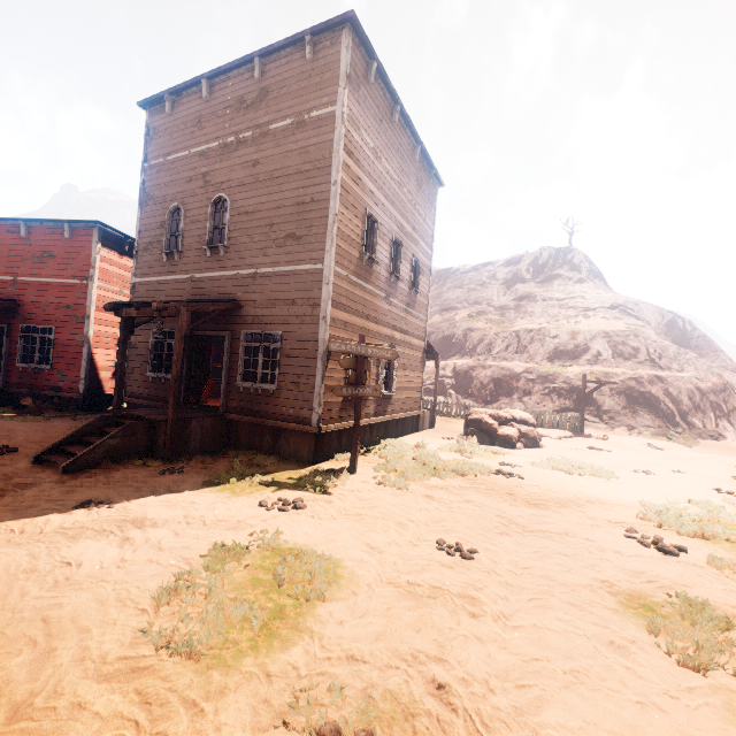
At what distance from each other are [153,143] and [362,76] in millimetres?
7628

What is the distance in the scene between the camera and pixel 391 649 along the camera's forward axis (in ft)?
11.0

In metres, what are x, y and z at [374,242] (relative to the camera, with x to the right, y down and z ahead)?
(0.19, -3.85, 11.27)

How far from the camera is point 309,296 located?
9312mm

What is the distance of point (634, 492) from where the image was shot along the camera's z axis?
29.7 ft

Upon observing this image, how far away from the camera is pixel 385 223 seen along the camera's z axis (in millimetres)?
11844

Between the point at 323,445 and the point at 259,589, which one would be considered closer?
the point at 259,589

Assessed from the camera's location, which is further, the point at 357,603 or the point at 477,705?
the point at 357,603

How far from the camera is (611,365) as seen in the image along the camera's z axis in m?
24.7

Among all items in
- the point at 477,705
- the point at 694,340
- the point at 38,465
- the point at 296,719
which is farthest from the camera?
the point at 694,340

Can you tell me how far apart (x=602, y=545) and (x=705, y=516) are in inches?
132

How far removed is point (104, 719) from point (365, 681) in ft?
6.02

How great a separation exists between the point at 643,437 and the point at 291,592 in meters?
21.3

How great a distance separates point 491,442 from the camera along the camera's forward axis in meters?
14.0

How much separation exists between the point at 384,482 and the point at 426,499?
115cm

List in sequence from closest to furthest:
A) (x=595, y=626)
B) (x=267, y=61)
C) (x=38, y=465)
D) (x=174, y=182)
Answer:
(x=595, y=626) < (x=38, y=465) < (x=267, y=61) < (x=174, y=182)

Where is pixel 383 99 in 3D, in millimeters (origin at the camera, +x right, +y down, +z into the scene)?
(471, -8141, 11156)

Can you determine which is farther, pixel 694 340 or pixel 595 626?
pixel 694 340

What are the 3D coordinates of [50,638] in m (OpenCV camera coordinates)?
(-2.73, 2.32, 3.16)

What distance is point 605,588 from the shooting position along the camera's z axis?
465 centimetres

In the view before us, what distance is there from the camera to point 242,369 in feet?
33.7

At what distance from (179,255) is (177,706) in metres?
11.8

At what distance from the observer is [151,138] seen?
12633 millimetres
